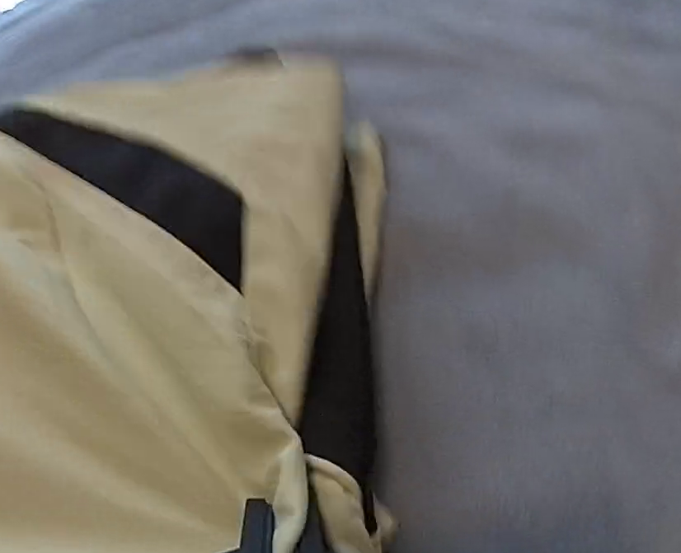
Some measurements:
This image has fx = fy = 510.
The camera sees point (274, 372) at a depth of 13 centimeters.
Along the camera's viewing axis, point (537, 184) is 20 centimeters out.
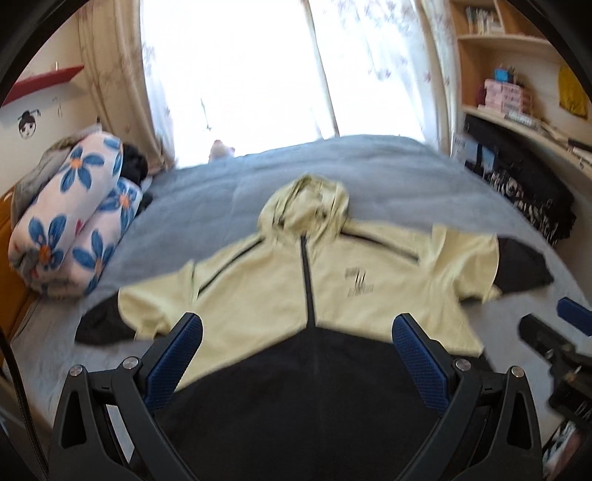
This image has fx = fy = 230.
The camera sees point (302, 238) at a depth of 56 centimeters.
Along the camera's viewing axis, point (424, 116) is 106 centimeters out.
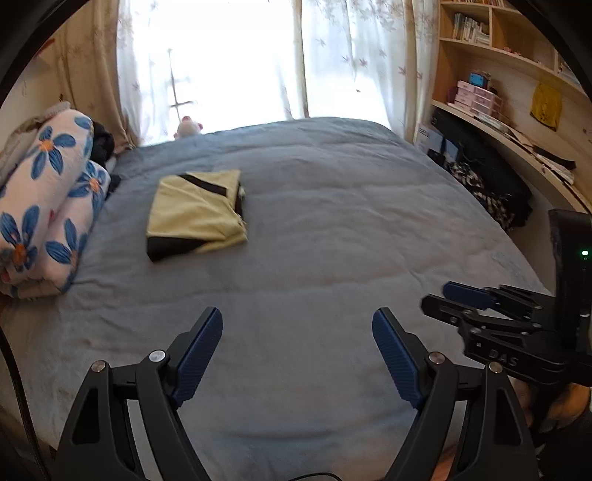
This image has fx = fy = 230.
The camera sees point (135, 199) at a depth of 73 centimeters.
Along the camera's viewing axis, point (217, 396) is 32 centimeters out.
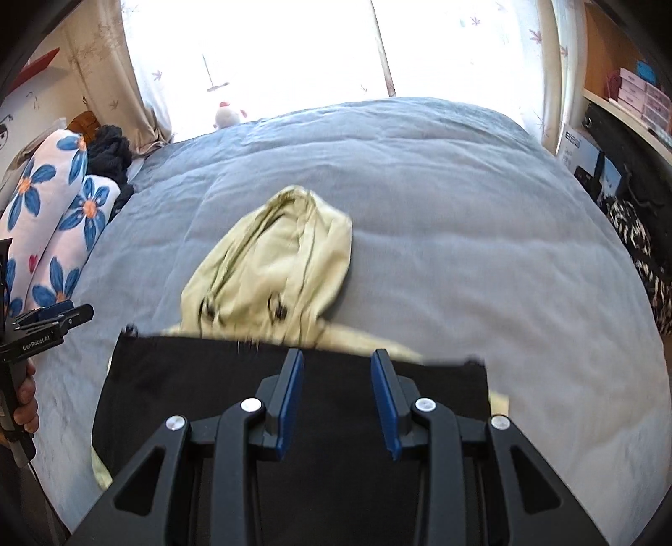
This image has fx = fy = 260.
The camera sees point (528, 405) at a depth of 21 centimeters.
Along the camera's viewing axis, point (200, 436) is 6 centimeters out.
